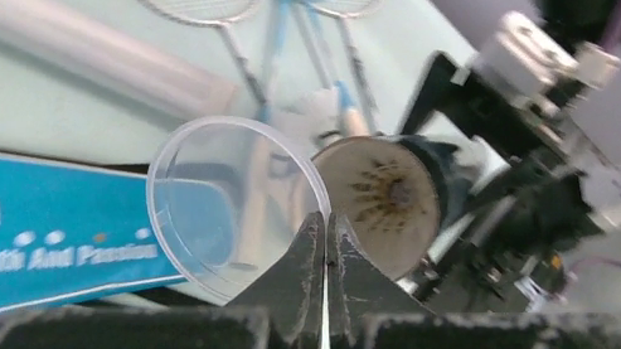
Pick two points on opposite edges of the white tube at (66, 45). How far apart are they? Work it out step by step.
Real span: about 5.9 cm
Opposite edges: (58, 65), (81, 15)
Apparent span = sqrt((81 - 58)^2 + (65 - 15)^2) = 55 px
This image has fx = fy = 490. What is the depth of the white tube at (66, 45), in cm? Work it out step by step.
Distance = focal length * real span / apparent span = 490 * 5.9 / 55 = 52.6 cm
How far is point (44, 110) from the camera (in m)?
0.521
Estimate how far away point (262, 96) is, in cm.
63.9
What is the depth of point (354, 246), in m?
0.113
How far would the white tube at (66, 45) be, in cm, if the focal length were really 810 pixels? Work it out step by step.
Distance = focal length * real span / apparent span = 810 * 5.9 / 55 = 86.9 cm
